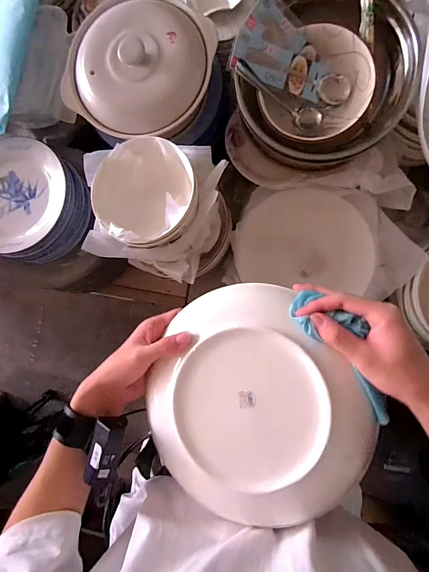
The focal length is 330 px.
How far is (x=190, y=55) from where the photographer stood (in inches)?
19.87

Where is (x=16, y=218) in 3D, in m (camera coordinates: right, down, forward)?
(-0.341, -0.116, 0.564)

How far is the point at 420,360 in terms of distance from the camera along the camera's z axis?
0.941 feet

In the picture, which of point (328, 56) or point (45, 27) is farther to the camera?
point (45, 27)

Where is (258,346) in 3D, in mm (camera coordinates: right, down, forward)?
(45, 62, 335)

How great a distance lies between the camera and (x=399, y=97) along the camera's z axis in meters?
0.49

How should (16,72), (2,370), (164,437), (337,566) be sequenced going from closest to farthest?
(337,566) → (164,437) → (16,72) → (2,370)

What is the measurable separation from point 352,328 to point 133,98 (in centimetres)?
48.4

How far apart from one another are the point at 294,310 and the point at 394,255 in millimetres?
344

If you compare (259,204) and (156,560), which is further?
(259,204)

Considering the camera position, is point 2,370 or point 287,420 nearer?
point 287,420

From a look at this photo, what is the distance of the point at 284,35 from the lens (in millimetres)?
503

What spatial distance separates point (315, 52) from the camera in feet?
1.69

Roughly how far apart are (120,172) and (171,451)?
386mm

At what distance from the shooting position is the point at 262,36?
1.618 ft

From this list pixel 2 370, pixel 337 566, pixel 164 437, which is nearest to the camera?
pixel 337 566

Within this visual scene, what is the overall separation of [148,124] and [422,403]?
21.39 inches

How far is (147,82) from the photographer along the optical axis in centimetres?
51.8

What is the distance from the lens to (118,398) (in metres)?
0.39

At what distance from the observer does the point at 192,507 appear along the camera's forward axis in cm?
36.9

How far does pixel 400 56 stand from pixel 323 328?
0.46 m

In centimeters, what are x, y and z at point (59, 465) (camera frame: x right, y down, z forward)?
(-17.9, 20.7, 37.6)

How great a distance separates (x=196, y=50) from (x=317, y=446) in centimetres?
56.4
